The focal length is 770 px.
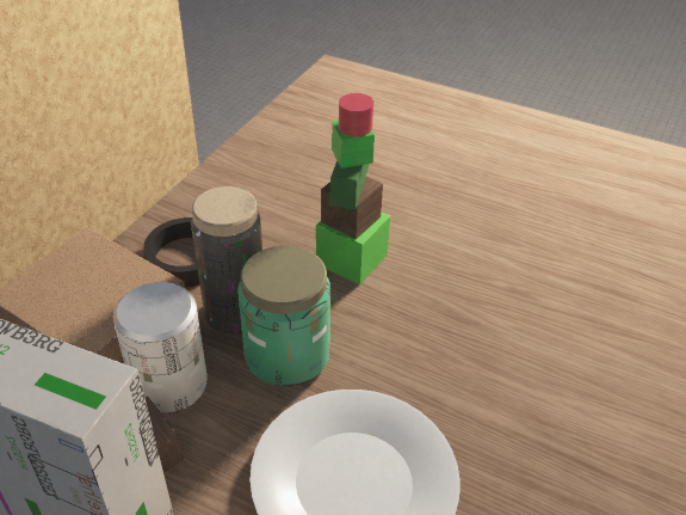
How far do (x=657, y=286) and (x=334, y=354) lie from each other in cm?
37.5

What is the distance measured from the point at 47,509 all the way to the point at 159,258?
36.6 cm

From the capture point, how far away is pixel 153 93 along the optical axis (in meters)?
1.376

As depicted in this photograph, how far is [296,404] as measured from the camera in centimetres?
71.6

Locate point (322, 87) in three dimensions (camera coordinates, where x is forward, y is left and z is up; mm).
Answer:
(1181, 32, 261)

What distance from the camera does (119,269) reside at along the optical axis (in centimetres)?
77.8

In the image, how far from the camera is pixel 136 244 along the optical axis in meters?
0.905

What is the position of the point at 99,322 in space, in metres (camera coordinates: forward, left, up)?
(0.724, 0.233, -0.062)

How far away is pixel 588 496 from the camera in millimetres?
675

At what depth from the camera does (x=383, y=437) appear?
70.7 cm

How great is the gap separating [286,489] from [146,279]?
25.7 cm

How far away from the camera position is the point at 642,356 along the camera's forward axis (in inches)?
31.28

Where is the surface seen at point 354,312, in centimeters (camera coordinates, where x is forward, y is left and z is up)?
(83.1, -1.3, -5.9)

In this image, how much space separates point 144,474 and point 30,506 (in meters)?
0.100

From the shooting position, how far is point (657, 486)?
68.4cm

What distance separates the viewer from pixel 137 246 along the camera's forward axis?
0.902 metres
